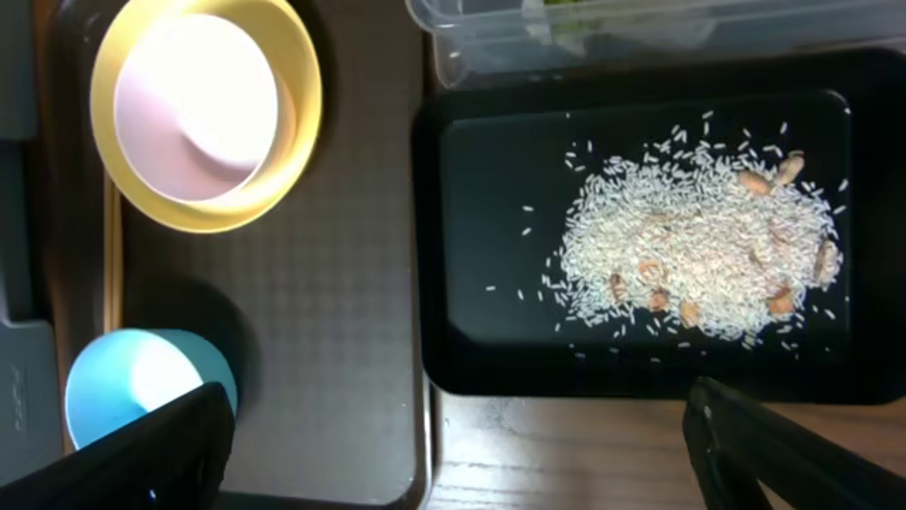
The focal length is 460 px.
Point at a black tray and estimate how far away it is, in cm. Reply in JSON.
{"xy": [491, 135], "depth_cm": 30.8}
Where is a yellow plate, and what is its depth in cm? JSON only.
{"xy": [167, 211], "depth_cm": 34.0}
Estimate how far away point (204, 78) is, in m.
0.336
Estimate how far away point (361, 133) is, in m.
0.324
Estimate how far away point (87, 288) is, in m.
0.375
